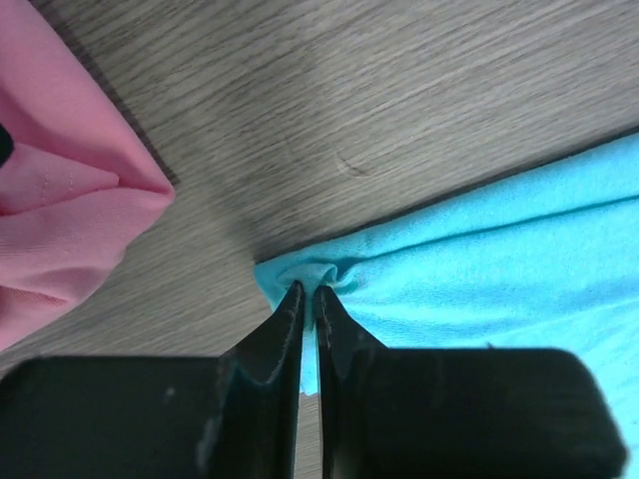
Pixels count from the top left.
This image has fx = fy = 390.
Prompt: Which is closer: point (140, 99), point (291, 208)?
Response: Point (140, 99)

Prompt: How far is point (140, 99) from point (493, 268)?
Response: 5.5 inches

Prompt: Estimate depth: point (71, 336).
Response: 6.6 inches

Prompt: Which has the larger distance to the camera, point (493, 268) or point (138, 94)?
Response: Point (493, 268)

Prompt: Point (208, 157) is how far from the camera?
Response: 5.1 inches

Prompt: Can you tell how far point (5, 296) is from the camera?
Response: 4.4 inches

